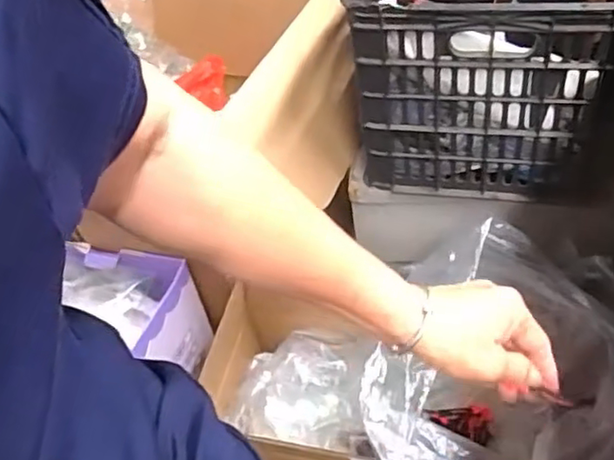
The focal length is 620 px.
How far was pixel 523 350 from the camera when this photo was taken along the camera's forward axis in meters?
0.449

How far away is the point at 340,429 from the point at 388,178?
0.356 meters

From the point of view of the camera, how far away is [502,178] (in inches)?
31.87

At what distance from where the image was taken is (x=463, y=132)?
30.14 inches

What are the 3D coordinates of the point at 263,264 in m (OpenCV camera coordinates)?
(-0.026, 0.021, 0.386)

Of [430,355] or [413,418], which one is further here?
[413,418]

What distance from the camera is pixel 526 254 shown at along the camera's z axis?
759 mm

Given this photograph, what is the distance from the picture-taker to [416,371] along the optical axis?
682mm

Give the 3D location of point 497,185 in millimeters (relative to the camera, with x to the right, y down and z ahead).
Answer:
(258, -60, 817)

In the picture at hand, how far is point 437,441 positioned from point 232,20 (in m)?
0.818

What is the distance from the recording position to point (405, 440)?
0.649 metres

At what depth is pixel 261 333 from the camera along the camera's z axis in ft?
3.274

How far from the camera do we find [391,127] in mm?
782

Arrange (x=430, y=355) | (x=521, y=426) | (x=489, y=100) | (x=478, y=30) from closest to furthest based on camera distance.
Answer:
(x=430, y=355)
(x=478, y=30)
(x=489, y=100)
(x=521, y=426)

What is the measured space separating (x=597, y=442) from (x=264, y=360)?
1.629 feet

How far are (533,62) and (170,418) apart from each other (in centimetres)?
53.8

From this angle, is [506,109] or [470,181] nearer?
[506,109]

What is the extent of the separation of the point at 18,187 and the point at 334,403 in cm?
79.0

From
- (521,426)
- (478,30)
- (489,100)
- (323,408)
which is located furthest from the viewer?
(323,408)

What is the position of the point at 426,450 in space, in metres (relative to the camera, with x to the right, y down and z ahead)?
(0.124, 0.225, 0.649)

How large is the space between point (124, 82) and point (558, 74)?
55.2cm

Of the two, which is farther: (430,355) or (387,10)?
(387,10)

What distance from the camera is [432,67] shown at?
70.5 cm
